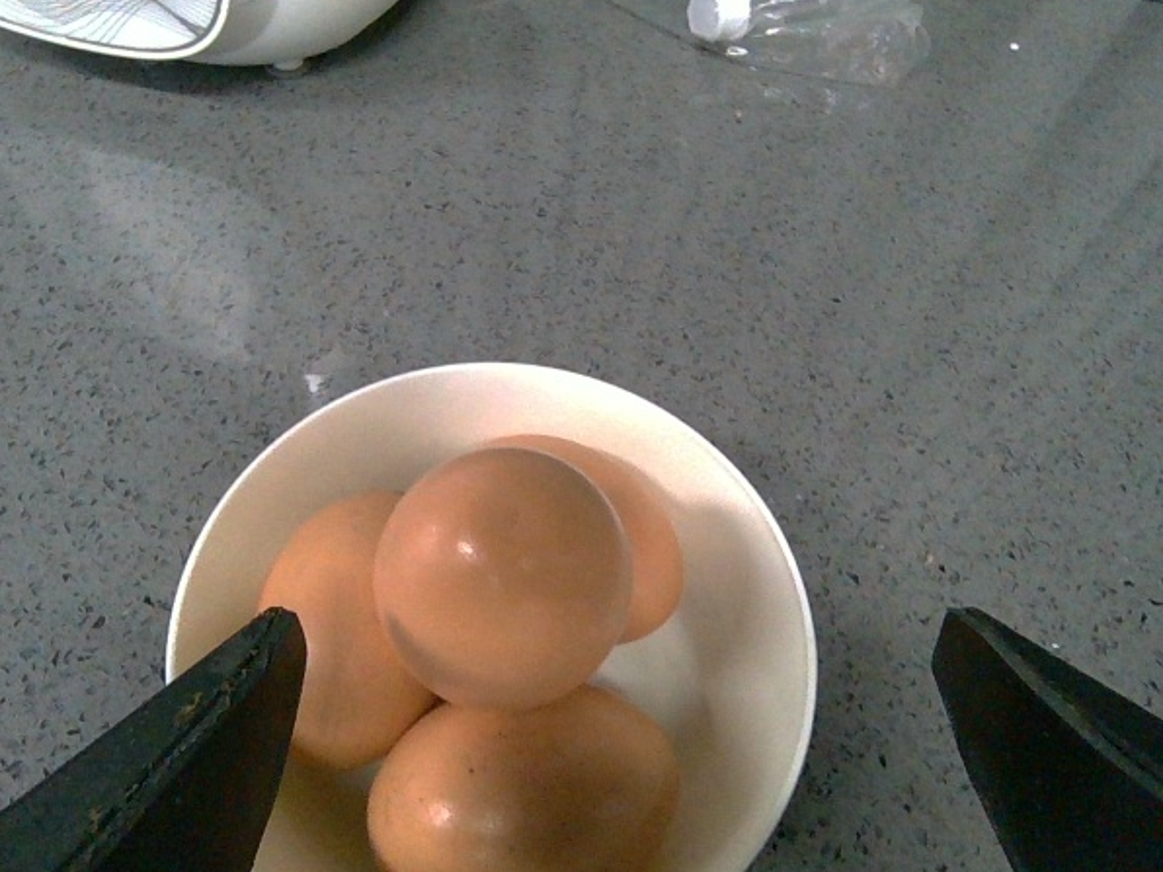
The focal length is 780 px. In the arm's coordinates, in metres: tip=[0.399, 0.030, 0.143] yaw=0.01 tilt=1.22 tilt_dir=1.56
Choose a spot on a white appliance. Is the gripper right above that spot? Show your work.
White appliance: at (237, 22)
Spot straight below the gripper: (571, 744)
Error right in the picture ≈ -0.116 m
Error up in the picture ≈ 0.245 m
Picture right, in the arm's axes = (cos(yaw), sin(yaw)) = (cos(0.01), sin(0.01)) = (1.000, 0.010)
Picture up, in the arm's axes = (-sin(yaw), cos(yaw)) = (-0.010, 1.000)
Move = error right × picture right + error up × picture up = -0.116 × (1.000, 0.010) + 0.245 × (-0.010, 1.000) = (-0.118, 0.244) m
Target = tip + move = (0.399, 0.030) + (-0.118, 0.244) = (0.281, 0.274) m
Length of the move = √((-0.118)² + 0.244²) = 0.271 m
Lined up (within 0.02 m)? 0.271 ≥ 0.02, so no
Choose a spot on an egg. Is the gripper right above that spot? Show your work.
Egg: at (535, 812)
Spot straight below the gripper: (571, 744)
Error right in the picture ≈ -0.006 m
Error up in the picture ≈ -0.012 m
Picture right, in the arm's axes = (cos(yaw), sin(yaw)) = (cos(0.01), sin(0.01)) = (1.000, 0.010)
Picture up, in the arm's axes = (-sin(yaw), cos(yaw)) = (-0.010, 1.000)
Move = error right × picture right + error up × picture up = -0.006 × (1.000, 0.010) + (-0.012) × (-0.010, 1.000) = (-0.006, -0.012) m
Target = tip + move = (0.399, 0.030) + (-0.006, -0.012) = (0.393, 0.018) m
Length of the move = √((-0.006)² + (-0.012)²) = 0.013 m
Lined up (within 0.02 m)? 0.013 < 0.02, so yes
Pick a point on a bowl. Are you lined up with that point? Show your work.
Bowl: at (722, 675)
Spot straight below the gripper: (571, 744)
Error right in the picture ≈ 0.034 m
Error up in the picture ≈ 0.022 m
Picture right, in the arm's axes = (cos(yaw), sin(yaw)) = (cos(0.01), sin(0.01)) = (1.000, 0.010)
Picture up, in the arm's axes = (-sin(yaw), cos(yaw)) = (-0.010, 1.000)
Move = error right × picture right + error up × picture up = 0.034 × (1.000, 0.010) + 0.022 × (-0.010, 1.000) = (0.034, 0.022) m
Target = tip + move = (0.399, 0.030) + (0.034, 0.022) = (0.433, 0.052) m
Length of the move = √(0.034² + 0.022²) = 0.040 m
Lined up (within 0.02 m)? 0.040 ≥ 0.02, so no
